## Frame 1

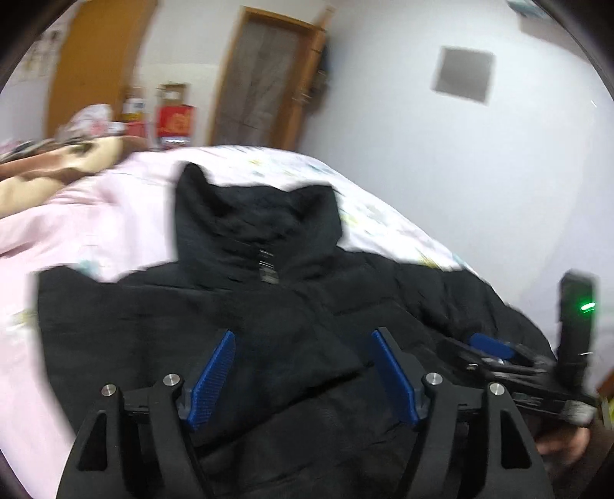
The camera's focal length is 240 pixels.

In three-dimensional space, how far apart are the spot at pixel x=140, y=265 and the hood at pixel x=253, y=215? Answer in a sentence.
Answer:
I get 0.203 m.
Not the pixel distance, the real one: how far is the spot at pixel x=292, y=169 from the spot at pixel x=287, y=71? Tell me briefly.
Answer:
Around 2.416 m.
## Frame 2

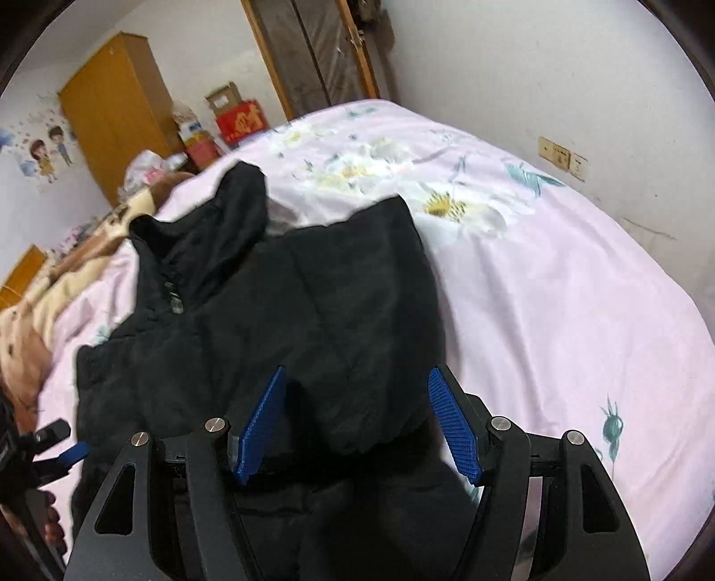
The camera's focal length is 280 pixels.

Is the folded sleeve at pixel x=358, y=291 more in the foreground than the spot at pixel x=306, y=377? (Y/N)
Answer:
N
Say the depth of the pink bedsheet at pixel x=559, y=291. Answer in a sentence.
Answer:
The depth is 0.158 m.
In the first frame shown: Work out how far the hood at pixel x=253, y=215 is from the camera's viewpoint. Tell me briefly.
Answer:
0.382 m.
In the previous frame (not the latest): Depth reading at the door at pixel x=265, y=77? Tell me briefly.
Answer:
2.115 m.
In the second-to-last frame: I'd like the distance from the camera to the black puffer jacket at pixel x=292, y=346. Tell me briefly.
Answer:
Depth: 0.215 m.
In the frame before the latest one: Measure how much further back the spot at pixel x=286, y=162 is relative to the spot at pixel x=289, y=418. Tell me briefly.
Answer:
by 0.741 m
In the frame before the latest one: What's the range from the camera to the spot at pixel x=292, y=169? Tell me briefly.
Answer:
Somewhere near 0.844 m.
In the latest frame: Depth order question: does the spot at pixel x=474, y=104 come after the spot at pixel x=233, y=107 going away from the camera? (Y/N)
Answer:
N
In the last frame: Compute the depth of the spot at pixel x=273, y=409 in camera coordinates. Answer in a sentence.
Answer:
I'd say 0.095 m.
